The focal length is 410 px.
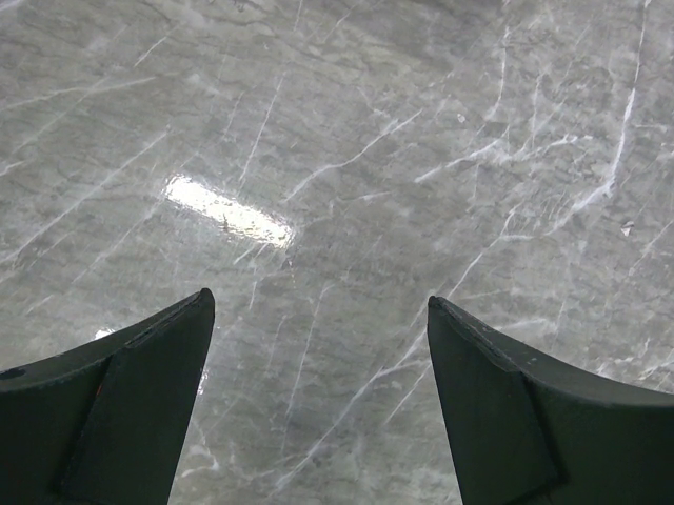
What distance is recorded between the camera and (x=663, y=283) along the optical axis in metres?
0.359

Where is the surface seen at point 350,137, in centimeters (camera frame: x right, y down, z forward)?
(1.1, -8.9, 31.1)

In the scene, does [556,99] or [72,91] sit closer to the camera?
[72,91]

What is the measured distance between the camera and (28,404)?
6.1cm

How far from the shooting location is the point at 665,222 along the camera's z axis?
363 millimetres

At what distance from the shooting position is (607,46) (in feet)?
1.183

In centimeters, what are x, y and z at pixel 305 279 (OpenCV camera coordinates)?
(-2.1, 1.7, 29.9)

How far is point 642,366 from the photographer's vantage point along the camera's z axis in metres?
0.350

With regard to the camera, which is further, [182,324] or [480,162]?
[480,162]

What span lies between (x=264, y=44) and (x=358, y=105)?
82mm

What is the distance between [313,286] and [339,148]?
105mm

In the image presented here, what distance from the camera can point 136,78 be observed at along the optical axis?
28.4cm

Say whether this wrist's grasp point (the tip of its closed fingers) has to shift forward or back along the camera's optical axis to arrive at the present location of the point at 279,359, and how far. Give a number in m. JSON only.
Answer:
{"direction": "forward", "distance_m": 0.143}

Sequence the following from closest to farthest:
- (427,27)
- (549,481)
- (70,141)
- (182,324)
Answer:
(549,481) → (182,324) → (70,141) → (427,27)

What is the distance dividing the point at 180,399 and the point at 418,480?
0.251 m

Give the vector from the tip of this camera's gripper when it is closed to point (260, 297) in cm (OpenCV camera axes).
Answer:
(-4.7, 1.2, 14.3)

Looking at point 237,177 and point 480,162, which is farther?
point 480,162

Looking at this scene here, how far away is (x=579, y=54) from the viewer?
355 millimetres

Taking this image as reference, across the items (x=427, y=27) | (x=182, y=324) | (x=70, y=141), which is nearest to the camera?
(x=182, y=324)

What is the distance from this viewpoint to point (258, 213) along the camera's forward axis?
0.295 metres

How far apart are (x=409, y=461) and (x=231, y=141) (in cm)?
26.9

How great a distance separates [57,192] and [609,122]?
43.9 centimetres

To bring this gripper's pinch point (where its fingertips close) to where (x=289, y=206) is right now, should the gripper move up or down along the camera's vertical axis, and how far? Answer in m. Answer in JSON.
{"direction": "up", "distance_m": 0.053}

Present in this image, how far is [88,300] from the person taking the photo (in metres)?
0.271

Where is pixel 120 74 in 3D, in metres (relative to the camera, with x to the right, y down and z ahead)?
(-0.149, -0.125, 0.282)

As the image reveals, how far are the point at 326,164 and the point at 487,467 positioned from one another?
0.813 feet

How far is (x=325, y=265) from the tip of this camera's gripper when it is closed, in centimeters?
15.3
